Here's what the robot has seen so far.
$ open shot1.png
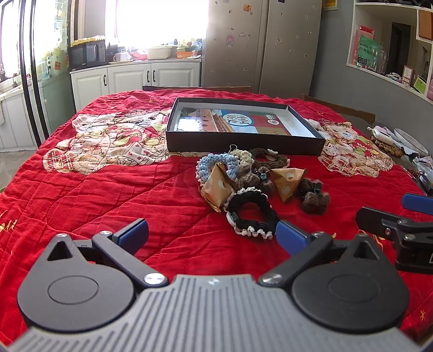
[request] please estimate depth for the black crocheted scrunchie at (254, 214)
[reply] About 249 mm
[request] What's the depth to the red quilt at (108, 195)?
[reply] About 258 mm
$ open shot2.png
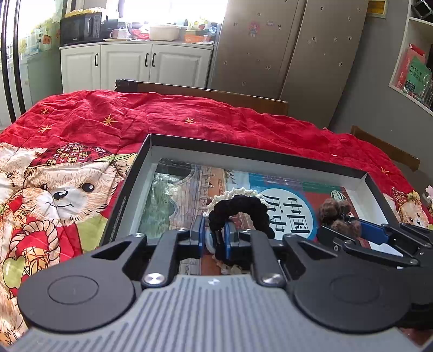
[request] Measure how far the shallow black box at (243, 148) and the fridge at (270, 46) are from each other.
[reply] About 1070 mm
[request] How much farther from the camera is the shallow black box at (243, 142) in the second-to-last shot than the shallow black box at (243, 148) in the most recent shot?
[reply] 132 mm
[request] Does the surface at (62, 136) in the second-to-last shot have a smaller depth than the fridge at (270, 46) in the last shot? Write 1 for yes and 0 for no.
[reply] 1
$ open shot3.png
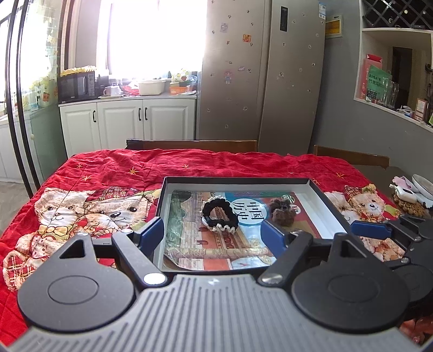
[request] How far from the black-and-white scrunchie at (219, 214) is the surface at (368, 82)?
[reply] About 1257 mm
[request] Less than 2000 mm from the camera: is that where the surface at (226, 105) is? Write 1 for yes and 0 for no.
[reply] 1
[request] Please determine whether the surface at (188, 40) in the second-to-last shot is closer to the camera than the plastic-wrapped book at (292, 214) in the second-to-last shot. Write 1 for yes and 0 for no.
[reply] 0
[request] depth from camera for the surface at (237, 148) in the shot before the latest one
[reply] About 228 mm
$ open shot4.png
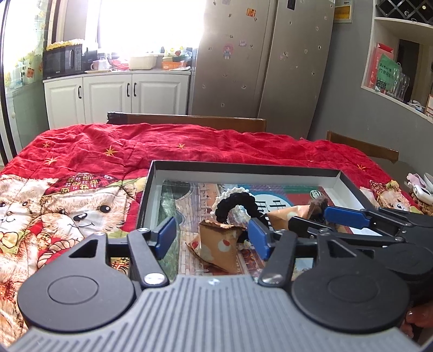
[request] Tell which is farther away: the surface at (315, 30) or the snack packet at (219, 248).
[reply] The surface at (315, 30)
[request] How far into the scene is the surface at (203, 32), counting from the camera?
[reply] About 970 mm
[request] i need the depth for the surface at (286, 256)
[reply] About 73 mm
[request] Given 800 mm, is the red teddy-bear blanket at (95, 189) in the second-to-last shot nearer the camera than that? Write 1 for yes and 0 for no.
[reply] 1
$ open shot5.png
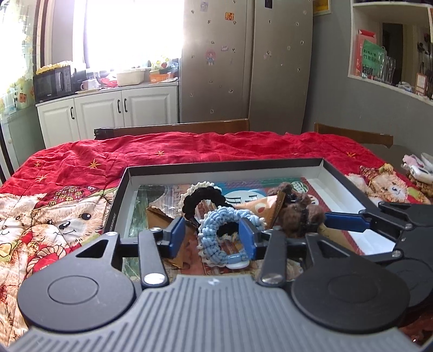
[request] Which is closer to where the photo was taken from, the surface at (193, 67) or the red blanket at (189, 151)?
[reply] The red blanket at (189, 151)
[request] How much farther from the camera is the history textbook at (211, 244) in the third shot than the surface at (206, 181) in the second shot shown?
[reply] 74 mm
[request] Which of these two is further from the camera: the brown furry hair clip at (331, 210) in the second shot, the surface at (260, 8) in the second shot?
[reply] The surface at (260, 8) in the second shot
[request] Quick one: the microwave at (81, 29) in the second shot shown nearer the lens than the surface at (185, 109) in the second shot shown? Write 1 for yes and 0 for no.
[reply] 0
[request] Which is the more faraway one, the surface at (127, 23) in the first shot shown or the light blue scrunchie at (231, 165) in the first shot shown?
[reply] The surface at (127, 23) in the first shot shown
